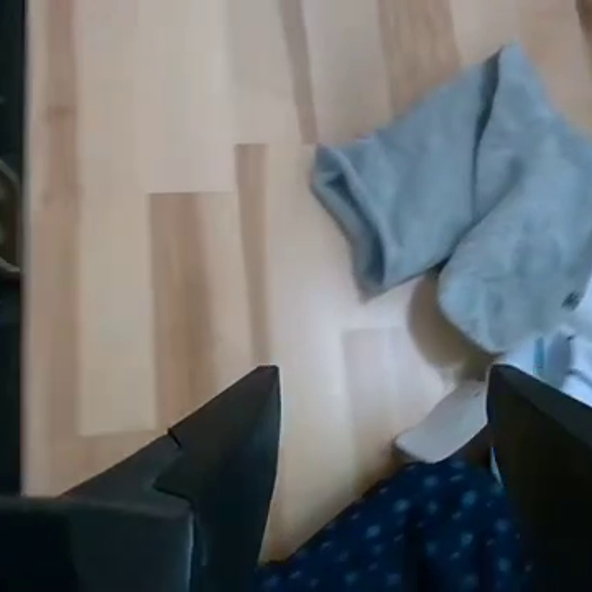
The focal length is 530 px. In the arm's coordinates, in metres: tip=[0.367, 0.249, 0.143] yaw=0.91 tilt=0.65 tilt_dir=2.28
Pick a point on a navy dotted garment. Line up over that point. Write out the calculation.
Navy dotted garment: at (405, 527)
Spot straight below the gripper: (304, 422)
Offset right in the picture ≈ 0.039 m
Offset up in the picture ≈ -0.042 m
Picture right, in the arm's axes = (cos(yaw), sin(yaw)) = (cos(0.91), sin(0.91)) = (0.614, 0.790)
Picture up, in the arm's axes = (-sin(yaw), cos(yaw)) = (-0.790, 0.614)
Move = offset right · picture right + offset up · picture up = 0.039 · (0.614, 0.790) + (-0.042) · (-0.790, 0.614) = (0.057, 0.005) m
Target = tip + move = (0.367, 0.249) + (0.057, 0.005) = (0.424, 0.254) m
Distance to move = √(0.057² + 0.005²) = 0.057 m
Lined up to begin with (within 0.02 m)? 0.057 ≥ 0.02, so no
